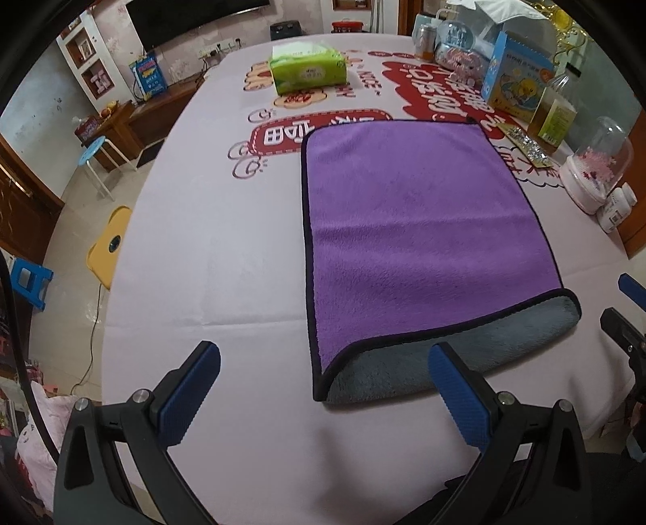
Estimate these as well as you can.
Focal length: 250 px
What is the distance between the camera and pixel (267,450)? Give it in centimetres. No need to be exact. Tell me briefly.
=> From the viewpoint of this photo, pixel (267,450) is 17 centimetres away.
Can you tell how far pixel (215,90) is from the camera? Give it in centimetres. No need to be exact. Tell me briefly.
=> Looking through the camera, pixel (215,90) is about 43 centimetres away.
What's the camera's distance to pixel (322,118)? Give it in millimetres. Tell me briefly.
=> The depth of pixel (322,118) is 323 millimetres.
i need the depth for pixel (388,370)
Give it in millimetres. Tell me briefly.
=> The depth of pixel (388,370) is 169 millimetres.
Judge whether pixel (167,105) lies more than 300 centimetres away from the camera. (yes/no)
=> no
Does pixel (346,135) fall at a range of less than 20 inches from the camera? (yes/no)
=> yes
